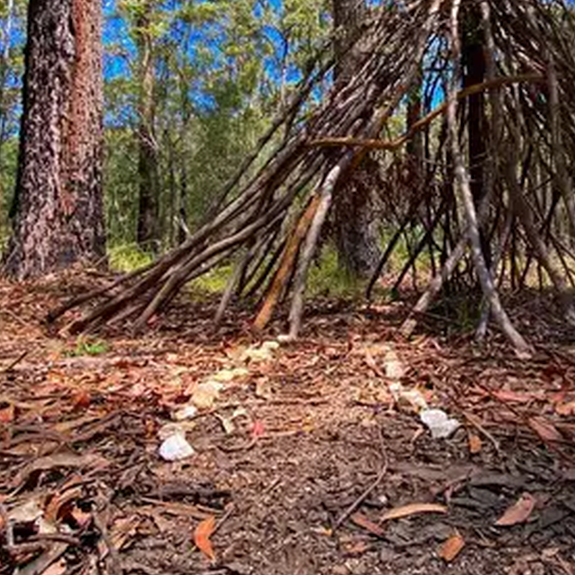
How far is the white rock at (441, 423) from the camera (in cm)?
134.9
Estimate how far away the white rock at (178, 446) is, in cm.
120.7
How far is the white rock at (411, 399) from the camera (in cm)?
150.9
